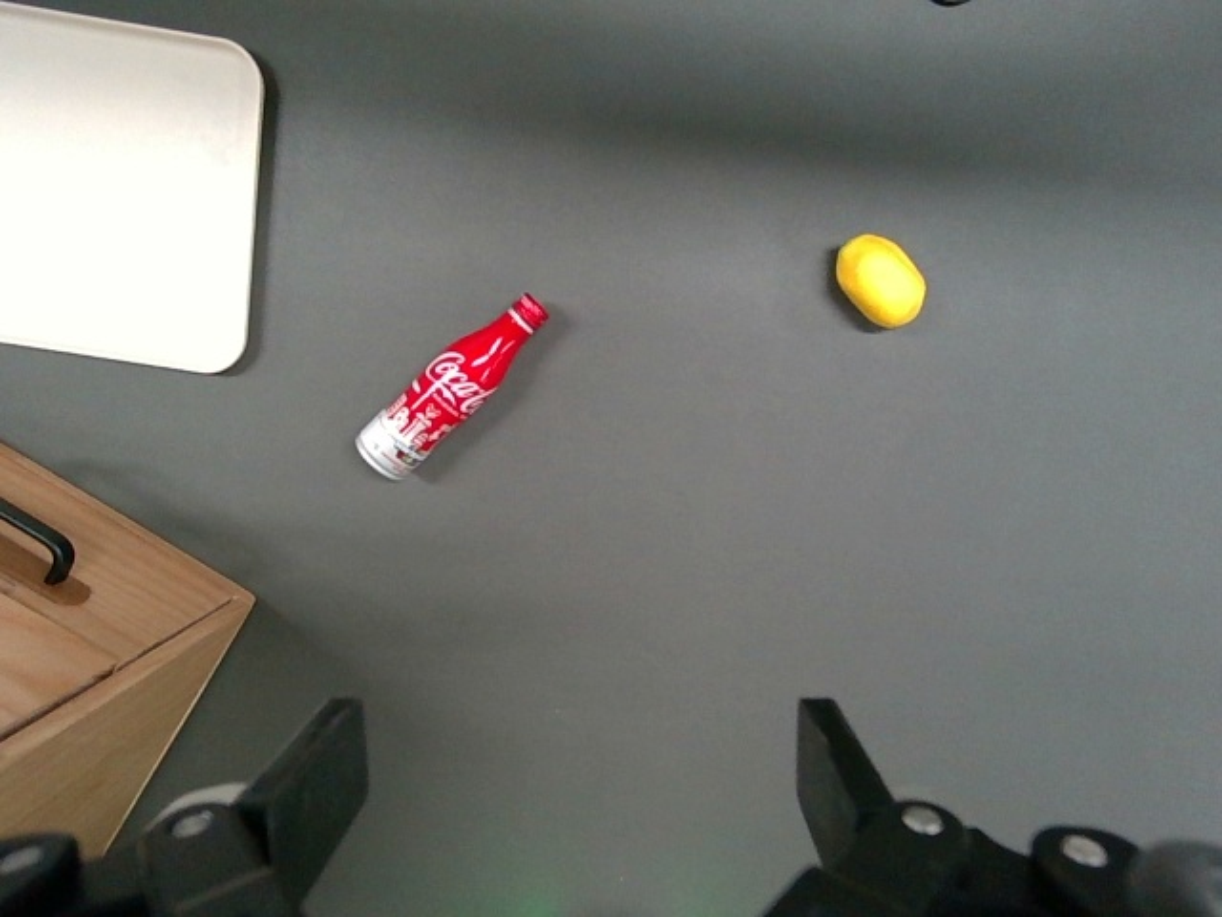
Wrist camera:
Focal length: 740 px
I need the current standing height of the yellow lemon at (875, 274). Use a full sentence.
The yellow lemon at (875, 274) stands 1.6 inches high.
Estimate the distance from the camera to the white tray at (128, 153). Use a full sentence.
The depth of the white tray at (128, 153) is 23.6 inches.
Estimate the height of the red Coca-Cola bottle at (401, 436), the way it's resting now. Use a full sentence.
In this pose, the height of the red Coca-Cola bottle at (401, 436) is 2.1 inches.
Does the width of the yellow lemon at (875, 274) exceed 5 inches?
No
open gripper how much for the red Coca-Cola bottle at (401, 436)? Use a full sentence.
The true width of the red Coca-Cola bottle at (401, 436) is 1.9 inches.
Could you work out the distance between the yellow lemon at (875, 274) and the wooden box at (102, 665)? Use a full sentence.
The vector from the yellow lemon at (875, 274) to the wooden box at (102, 665) has a length of 24.8 inches.
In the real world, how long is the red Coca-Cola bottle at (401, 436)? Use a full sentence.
Lengthwise, the red Coca-Cola bottle at (401, 436) comes in at around 7.6 inches.
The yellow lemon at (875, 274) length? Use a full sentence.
The longest side of the yellow lemon at (875, 274) is approximately 3.2 inches.
